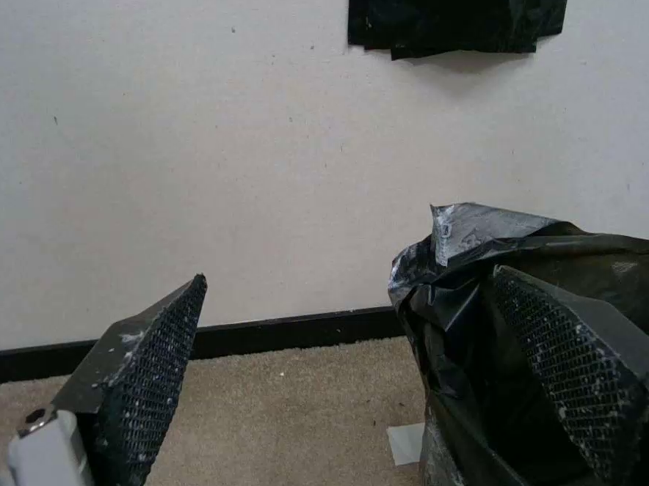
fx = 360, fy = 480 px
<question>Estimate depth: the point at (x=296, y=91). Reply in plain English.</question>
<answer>Estimated at 50.9 cm.</answer>
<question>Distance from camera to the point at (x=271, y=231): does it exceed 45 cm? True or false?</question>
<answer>true</answer>
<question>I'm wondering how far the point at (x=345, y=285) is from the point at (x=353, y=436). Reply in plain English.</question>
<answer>It comes to 19.6 cm.</answer>
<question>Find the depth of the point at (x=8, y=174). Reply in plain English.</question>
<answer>Approximately 48.5 cm.</answer>
